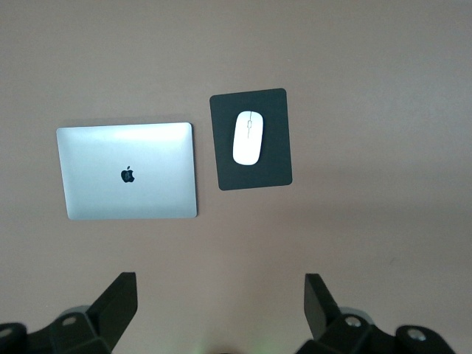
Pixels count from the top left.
the small glossy white oval mouse at pixel <249, 122> length - 4.5 inches
the small glossy white oval mouse at pixel <249, 122> width across - 2.2 inches
